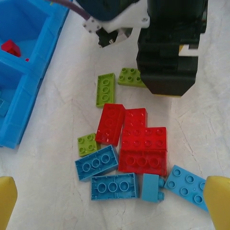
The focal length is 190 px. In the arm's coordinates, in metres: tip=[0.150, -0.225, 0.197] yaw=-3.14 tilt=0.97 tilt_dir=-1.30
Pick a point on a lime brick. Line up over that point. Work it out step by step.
Lime brick: pixel (130, 76)
Spot straight below the gripper: (157, 199)
Gap right in the image ≈ -0.024 m
Gap up in the image ≈ 0.194 m
Image right, in the arm's axes = (cos(yaw), sin(yaw)) = (cos(-3.14), sin(-3.14)) = (-1.000, -0.002)
Image up, in the arm's axes = (-sin(yaw), cos(yaw)) = (0.002, -1.000)
Move = gap right * image right + gap up * image up = -0.024 * (-1.000, -0.002) + 0.194 * (0.002, -1.000) = (0.024, -0.194) m
Goal = tip + move = (0.150, -0.225) + (0.024, -0.194) = (0.174, -0.419) m
Distance to move = sqrt(0.024^2 + (-0.194)^2) = 0.195 m
Already lined up (within 0.02 m)? 0.195 >= 0.02, so no
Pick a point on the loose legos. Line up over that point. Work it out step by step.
Loose legos: pixel (142, 144)
Spot straight below the gripper: (157, 199)
Gap right in the image ≈ -0.013 m
Gap up in the image ≈ 0.071 m
Image right, in the arm's axes = (cos(yaw), sin(yaw)) = (cos(-3.14), sin(-3.14)) = (-1.000, -0.002)
Image up, in the arm's axes = (-sin(yaw), cos(yaw)) = (0.002, -1.000)
Move = gap right * image right + gap up * image up = -0.013 * (-1.000, -0.002) + 0.071 * (0.002, -1.000) = (0.013, -0.071) m
Goal = tip + move = (0.150, -0.225) + (0.013, -0.071) = (0.163, -0.296) m
Distance to move = sqrt(0.013^2 + (-0.071)^2) = 0.072 m
Already lined up (within 0.02 m)? 0.072 >= 0.02, so no
